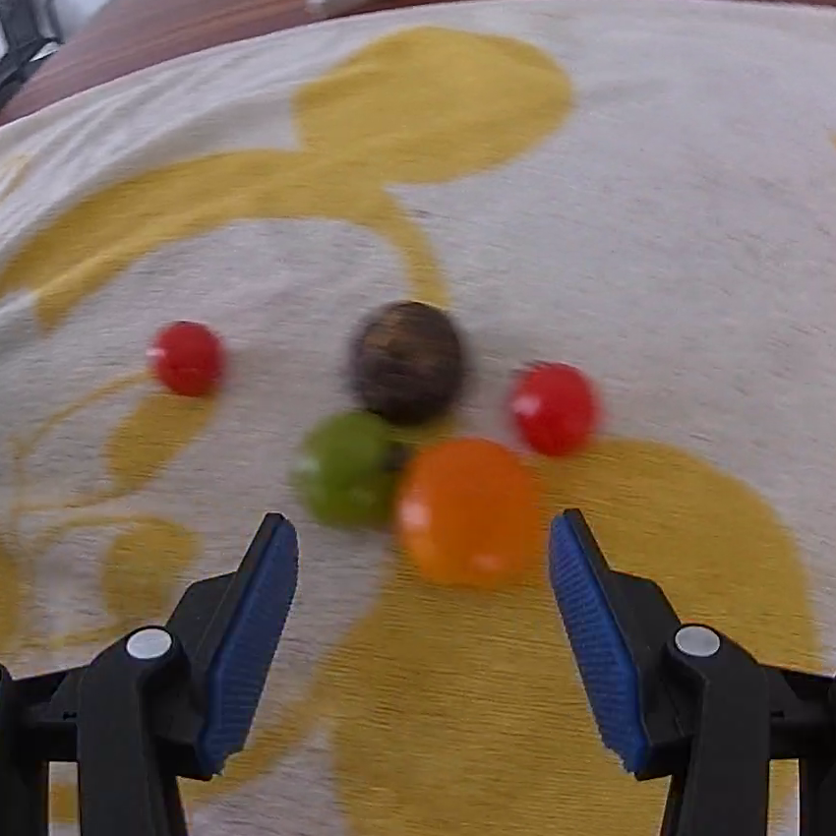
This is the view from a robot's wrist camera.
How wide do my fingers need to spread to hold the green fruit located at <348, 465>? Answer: I'd put it at 28 mm.
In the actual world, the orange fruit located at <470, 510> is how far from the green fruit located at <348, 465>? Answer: Around 37 mm, point to point.
